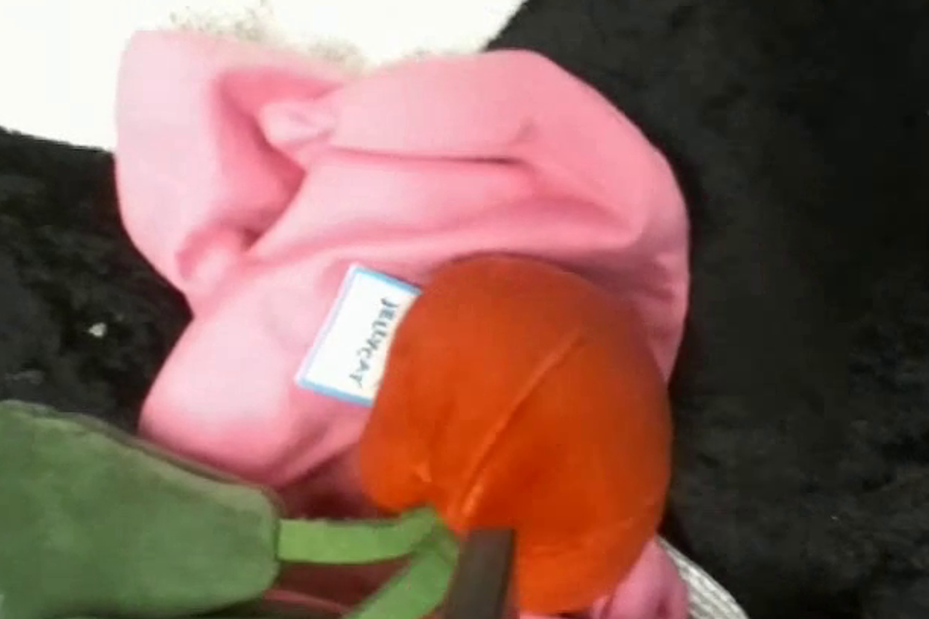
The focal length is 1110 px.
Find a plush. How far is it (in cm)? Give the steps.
Pixel: (520, 420)
Opposite edges: (398, 329), (660, 517)
Size in the image = √((660 - 398)² + (517 - 329)²) = 322 px
Real size ≈ 7.1 cm
Distance from the camera = focal length · real size / size in the image = 1110 · 7.1 / 322 = 24.5 cm
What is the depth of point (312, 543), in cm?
24.7
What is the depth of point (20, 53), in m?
0.264
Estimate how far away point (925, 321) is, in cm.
29.2
